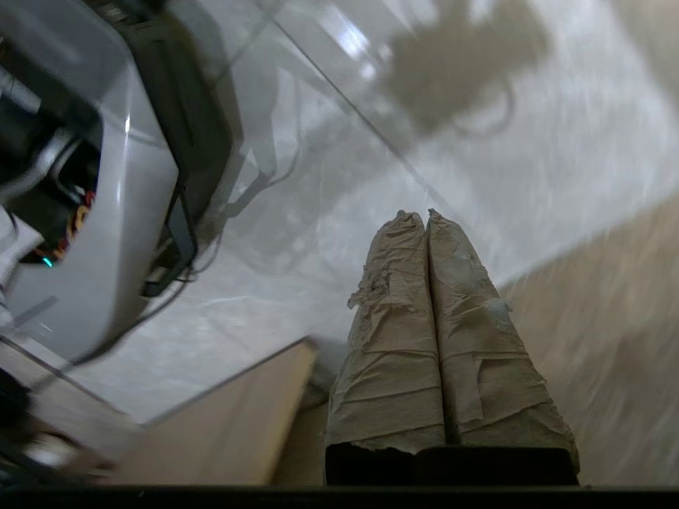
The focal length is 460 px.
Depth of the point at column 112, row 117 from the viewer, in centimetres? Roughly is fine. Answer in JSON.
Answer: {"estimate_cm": 50}
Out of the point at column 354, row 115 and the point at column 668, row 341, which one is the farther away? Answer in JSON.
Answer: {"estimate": "point at column 354, row 115"}
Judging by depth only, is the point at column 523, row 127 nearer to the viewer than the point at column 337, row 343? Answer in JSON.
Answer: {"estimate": true}
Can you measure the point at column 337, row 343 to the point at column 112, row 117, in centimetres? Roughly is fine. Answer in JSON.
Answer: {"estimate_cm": 63}
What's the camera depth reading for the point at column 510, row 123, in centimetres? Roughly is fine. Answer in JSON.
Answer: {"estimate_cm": 62}
